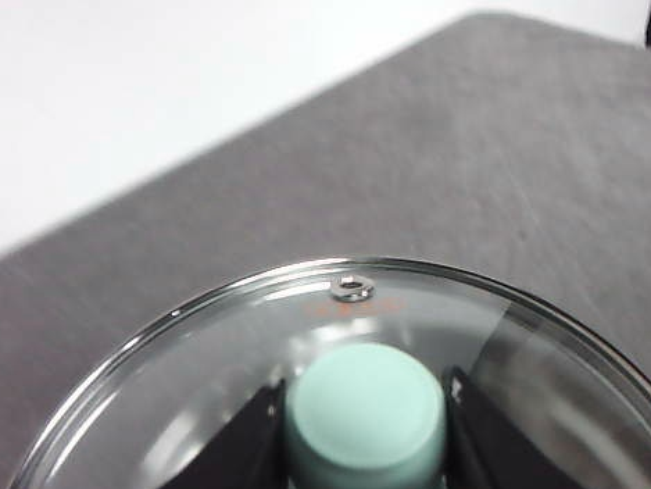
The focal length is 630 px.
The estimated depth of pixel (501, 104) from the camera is 24.9 inches.
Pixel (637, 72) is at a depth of 26.1 inches.
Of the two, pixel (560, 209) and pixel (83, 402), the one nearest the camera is pixel (83, 402).
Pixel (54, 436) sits 6.4 inches from the camera.
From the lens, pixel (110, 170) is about 21.3 inches away.
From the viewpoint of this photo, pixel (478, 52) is 28.7 inches away.
